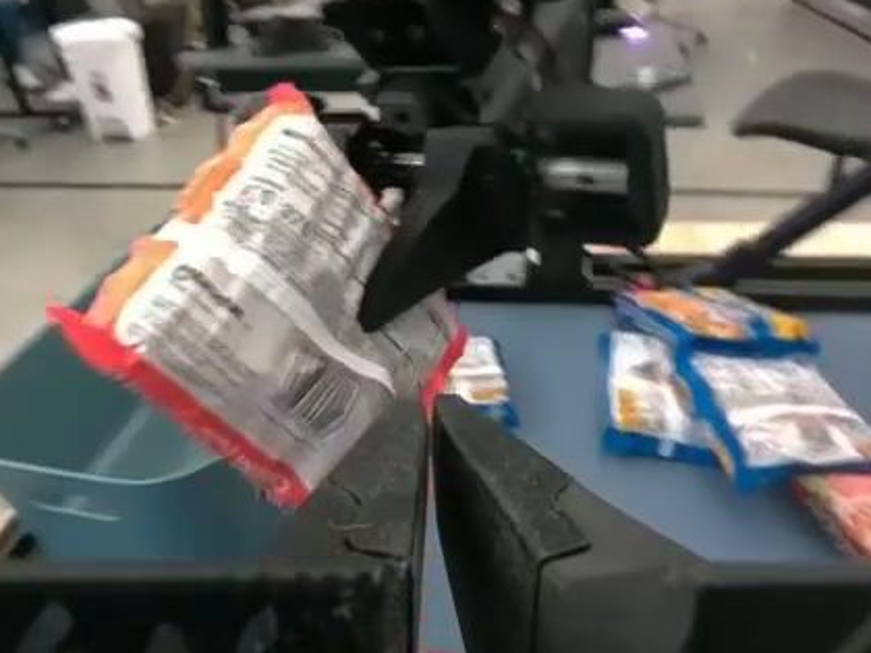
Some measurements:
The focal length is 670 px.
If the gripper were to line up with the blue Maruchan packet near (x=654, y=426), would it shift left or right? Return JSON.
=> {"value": "right"}
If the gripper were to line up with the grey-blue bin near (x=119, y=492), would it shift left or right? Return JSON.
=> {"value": "left"}
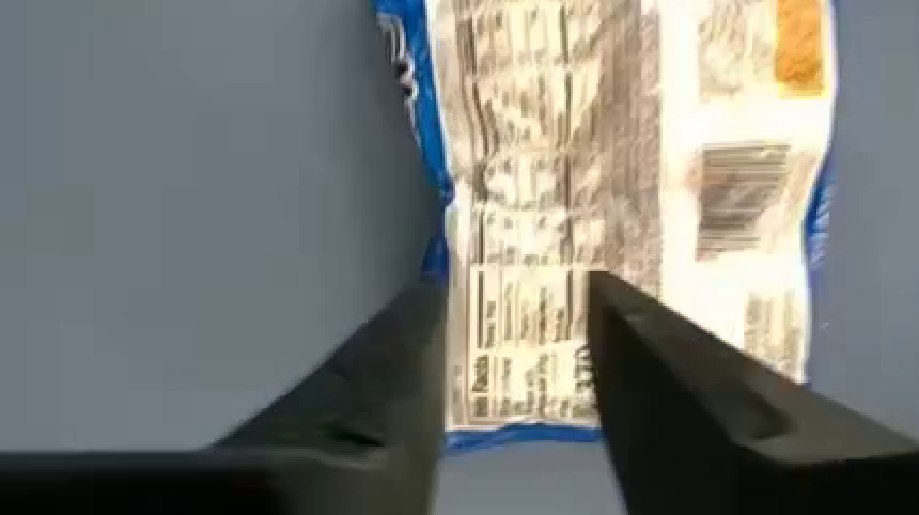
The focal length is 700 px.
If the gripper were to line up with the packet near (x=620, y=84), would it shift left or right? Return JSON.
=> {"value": "right"}
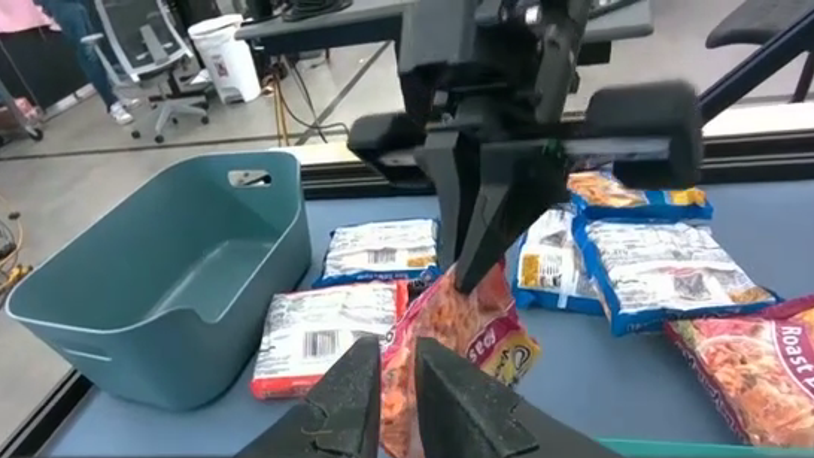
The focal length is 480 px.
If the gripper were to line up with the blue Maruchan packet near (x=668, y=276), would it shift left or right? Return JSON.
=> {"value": "right"}
